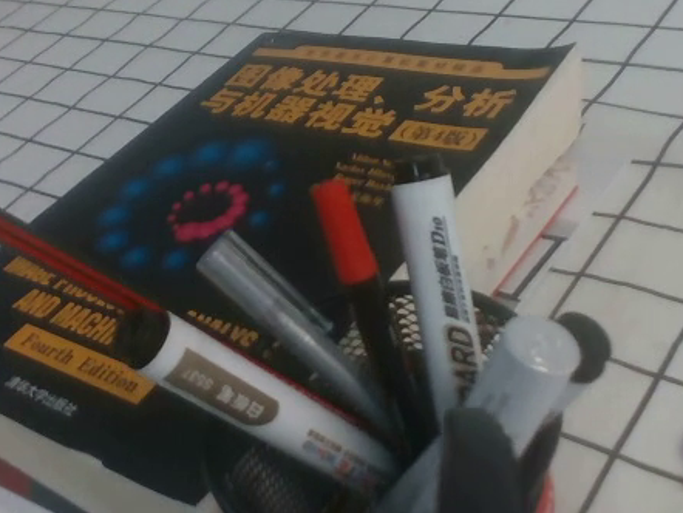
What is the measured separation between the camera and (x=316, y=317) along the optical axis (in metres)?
0.258

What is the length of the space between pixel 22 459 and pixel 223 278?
0.162 m

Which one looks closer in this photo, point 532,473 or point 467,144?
point 532,473

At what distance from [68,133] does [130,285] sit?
0.884 ft

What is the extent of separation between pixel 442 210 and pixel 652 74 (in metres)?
0.304

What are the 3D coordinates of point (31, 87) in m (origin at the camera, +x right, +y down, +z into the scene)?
(-0.222, -0.121, 0.671)

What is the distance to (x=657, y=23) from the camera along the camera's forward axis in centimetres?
53.1

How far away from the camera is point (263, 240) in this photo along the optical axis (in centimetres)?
36.7

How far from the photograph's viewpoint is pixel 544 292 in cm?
39.2

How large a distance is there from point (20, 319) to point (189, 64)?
313 mm

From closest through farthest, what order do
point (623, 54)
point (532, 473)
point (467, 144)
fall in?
point (532, 473) → point (467, 144) → point (623, 54)

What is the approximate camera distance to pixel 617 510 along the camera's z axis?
307 millimetres

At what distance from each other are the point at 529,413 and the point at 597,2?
439 millimetres

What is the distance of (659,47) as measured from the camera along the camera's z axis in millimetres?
513

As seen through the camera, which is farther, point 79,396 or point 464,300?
point 79,396

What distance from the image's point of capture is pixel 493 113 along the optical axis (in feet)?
1.294

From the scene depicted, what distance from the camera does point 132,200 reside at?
0.414 m

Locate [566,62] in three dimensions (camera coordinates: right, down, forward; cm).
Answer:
(9.6, -8.3, 40.8)

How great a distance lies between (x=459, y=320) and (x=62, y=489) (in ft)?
0.621

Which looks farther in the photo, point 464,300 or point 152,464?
point 152,464

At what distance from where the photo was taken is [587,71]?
513 mm

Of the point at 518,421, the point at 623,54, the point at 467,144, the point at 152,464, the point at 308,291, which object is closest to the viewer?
the point at 518,421

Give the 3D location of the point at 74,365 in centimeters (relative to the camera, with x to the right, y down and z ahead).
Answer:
(-9.7, 4.0, 33.6)
